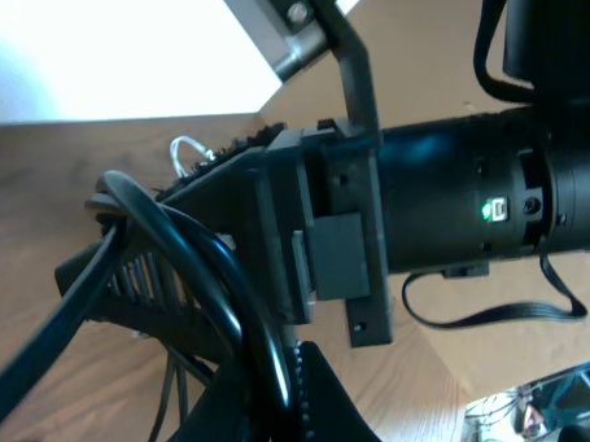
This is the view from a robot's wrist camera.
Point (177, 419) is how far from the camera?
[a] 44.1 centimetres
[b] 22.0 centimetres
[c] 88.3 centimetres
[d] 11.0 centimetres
[a] 44.1 centimetres
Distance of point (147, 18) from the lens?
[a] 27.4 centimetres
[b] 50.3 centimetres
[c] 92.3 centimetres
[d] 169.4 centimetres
[b] 50.3 centimetres
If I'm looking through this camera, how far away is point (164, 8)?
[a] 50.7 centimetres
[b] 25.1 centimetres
[a] 50.7 centimetres
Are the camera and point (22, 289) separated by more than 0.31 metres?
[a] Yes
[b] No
[a] Yes
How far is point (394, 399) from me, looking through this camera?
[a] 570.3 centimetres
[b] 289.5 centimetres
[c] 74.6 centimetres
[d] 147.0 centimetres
[c] 74.6 centimetres
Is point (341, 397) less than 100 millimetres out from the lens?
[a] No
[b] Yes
[b] Yes
